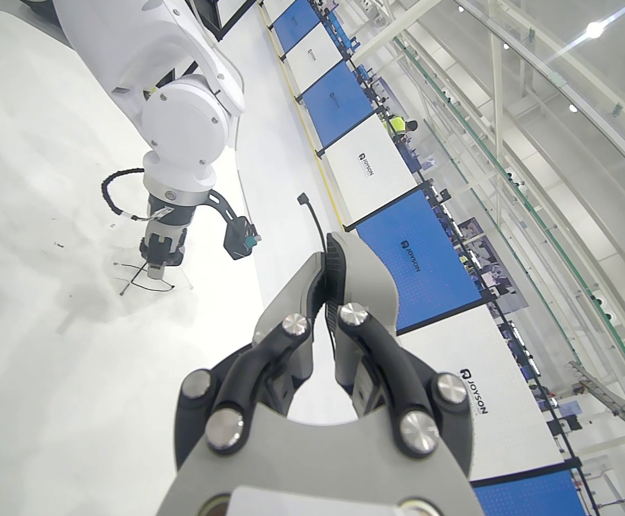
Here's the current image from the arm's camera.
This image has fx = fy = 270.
Question: How far is point <142, 462> from where the picture was taken? Use a full sentence.
Answer: From the viewpoint of this photo, point <142, 462> is 0.33 m away.

Question: How far is it from point <142, 462> over to point <490, 443>? Use a full sentence.
Answer: The real-world distance between point <142, 462> and point <490, 443> is approximately 3.00 m.

Question: I'd like to know which is nearer the camera: point <559, 439> or point <253, 418>. Use a full sentence.
Answer: In this photo, of point <559, 439> and point <253, 418>, the one closer to the camera is point <253, 418>.

Question: Between point <305, 188> and point <532, 450>, which is at greater depth? Use a full sentence.
Answer: In this photo, of point <305, 188> and point <532, 450>, the more distant one is point <305, 188>.

Question: camera to point <462, 334> distance pls
Use a full sentence.
Answer: The image puts point <462, 334> at a depth of 2.62 m.

Question: Quick one: depth of point <490, 443>? Use a full sentence.
Answer: Point <490, 443> lies at roughly 2.26 m from the camera.

